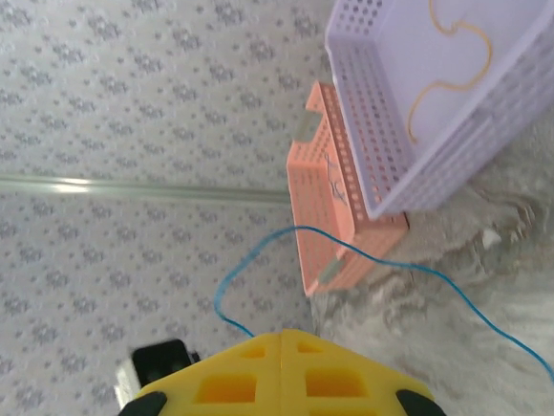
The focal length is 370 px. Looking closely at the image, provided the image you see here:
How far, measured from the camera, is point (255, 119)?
0.80 metres

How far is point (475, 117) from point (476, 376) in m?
0.25

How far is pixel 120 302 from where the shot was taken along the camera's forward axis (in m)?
0.81

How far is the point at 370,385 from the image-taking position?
65mm

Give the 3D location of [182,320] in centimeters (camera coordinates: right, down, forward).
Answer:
(-20.7, 24.7, 81.6)

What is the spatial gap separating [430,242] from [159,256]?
643 mm

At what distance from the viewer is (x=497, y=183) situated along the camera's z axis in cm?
34.2

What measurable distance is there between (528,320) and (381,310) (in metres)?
0.24

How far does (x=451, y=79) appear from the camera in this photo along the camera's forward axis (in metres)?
0.41

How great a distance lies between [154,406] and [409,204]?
37.0 cm

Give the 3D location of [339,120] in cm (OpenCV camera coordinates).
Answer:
(9.3, -13.0, 55.3)

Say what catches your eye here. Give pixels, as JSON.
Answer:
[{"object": "tan cable", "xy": [490, 53]}, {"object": "blue cable", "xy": [390, 262]}]

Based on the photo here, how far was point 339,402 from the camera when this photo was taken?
0.06m

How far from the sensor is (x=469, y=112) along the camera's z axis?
0.881 feet

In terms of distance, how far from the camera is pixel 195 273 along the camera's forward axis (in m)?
0.88

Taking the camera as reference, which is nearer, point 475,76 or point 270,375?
point 270,375

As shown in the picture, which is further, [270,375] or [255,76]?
[255,76]

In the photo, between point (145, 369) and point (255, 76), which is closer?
point (145, 369)
